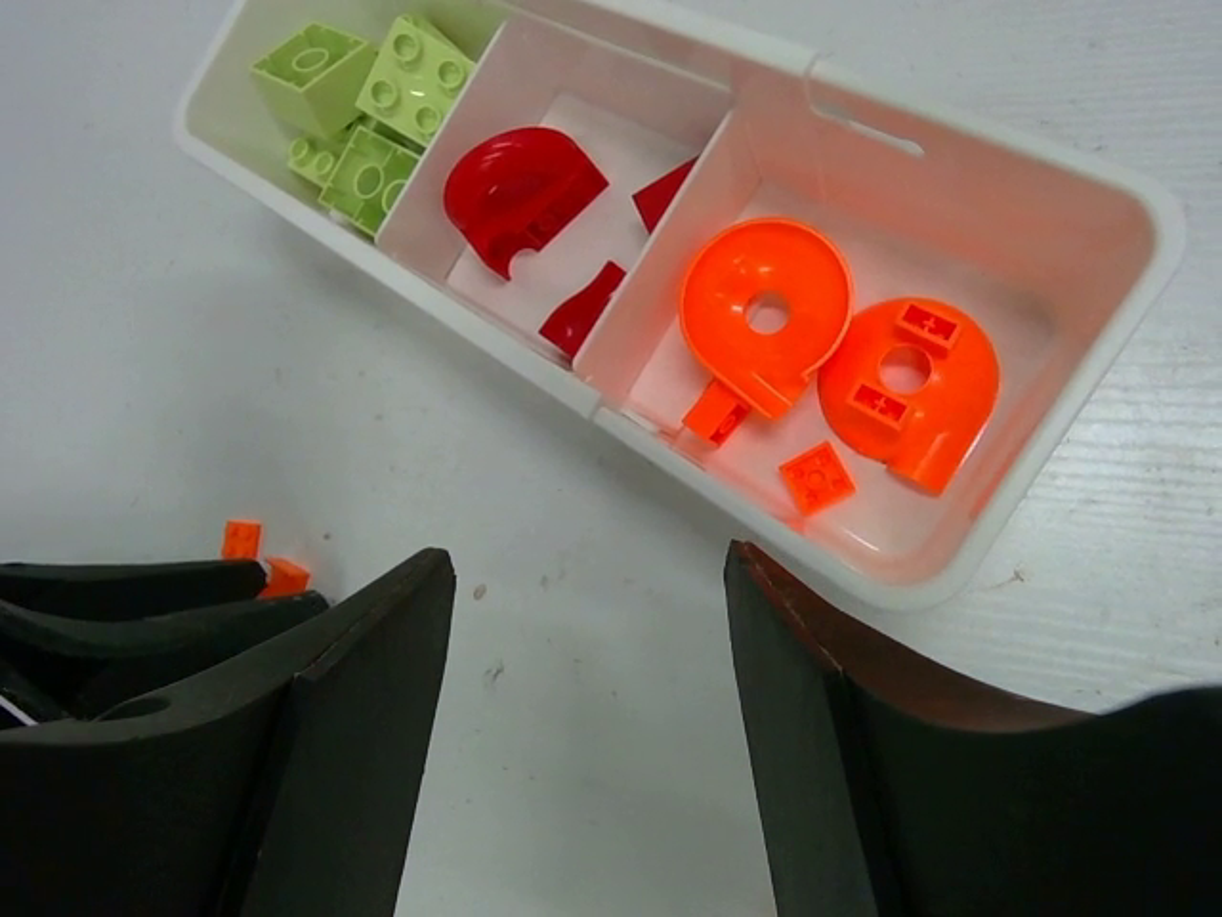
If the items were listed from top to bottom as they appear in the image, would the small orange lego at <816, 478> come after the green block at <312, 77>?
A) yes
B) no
A) yes
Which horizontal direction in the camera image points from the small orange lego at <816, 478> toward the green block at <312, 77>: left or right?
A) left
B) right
A) left
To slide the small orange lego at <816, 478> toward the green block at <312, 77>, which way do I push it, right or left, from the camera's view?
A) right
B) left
B) left
